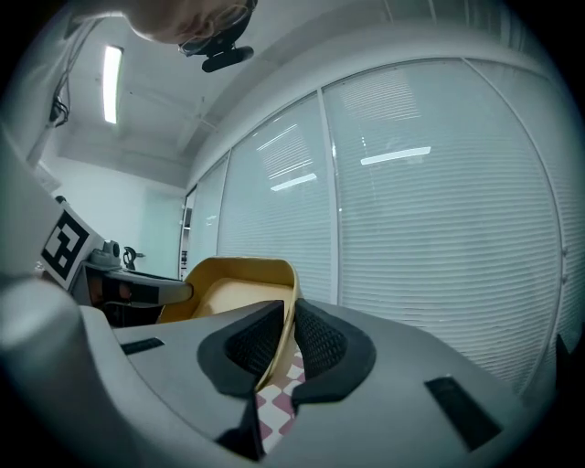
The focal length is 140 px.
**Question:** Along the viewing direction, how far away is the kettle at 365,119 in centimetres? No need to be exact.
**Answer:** can't see any kettle

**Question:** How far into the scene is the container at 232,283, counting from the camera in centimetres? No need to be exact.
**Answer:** approximately 16 cm

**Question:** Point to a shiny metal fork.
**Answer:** not in the image

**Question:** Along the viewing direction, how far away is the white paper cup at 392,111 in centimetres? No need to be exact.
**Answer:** not in frame

